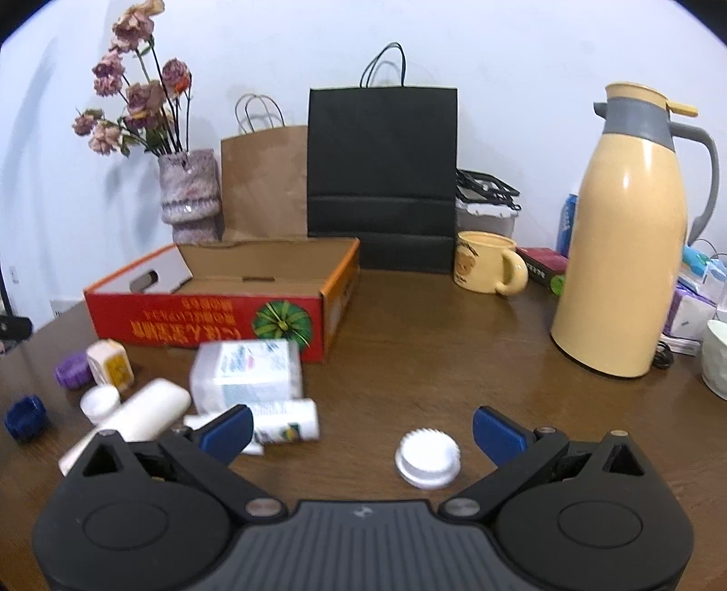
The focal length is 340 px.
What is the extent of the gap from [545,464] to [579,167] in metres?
0.723

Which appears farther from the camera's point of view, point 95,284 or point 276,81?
point 276,81

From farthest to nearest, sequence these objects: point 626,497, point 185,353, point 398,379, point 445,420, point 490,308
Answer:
point 490,308 → point 185,353 → point 398,379 → point 445,420 → point 626,497

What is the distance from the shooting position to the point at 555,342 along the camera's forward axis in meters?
0.359

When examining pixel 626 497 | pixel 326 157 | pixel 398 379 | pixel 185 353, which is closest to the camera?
pixel 626 497

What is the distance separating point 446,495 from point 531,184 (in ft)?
2.062

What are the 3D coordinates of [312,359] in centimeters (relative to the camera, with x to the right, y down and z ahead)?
(-4.9, 3.0, 31.8)

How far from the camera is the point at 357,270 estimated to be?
47.4 centimetres

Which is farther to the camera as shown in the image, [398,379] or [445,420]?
[398,379]

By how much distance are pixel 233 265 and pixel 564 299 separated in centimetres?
49.2

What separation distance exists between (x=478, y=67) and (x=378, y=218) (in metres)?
0.384

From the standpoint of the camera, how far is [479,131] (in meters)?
0.551

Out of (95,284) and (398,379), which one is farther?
(95,284)

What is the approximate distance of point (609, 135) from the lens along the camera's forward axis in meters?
0.237

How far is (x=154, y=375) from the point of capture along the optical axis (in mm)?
294

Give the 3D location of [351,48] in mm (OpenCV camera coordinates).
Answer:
(-27, -555, 500)

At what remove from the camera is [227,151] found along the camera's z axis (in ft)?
1.955

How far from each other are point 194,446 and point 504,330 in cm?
38.0

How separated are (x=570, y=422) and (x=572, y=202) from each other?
507 millimetres

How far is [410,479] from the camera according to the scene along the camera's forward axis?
0.198 metres

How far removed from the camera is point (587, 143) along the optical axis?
20.17 inches

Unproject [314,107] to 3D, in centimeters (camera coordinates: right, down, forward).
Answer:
(-8.6, -37.6, 48.5)

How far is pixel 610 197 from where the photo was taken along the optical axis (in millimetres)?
242
